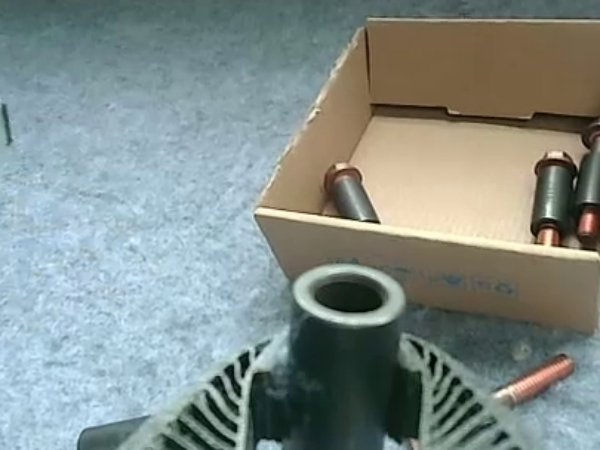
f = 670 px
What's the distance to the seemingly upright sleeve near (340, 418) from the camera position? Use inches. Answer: The camera is 4.2 in from the seemingly upright sleeve near (340, 418).
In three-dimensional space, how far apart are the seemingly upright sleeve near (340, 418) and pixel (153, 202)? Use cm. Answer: Straight line: 32.2 cm.
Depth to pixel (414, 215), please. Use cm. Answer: Approximately 34.2 cm.
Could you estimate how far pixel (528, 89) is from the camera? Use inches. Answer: Approximately 13.8 in.
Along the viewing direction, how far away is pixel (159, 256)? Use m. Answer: I'd say 0.379 m.
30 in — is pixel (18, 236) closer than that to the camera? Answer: Yes
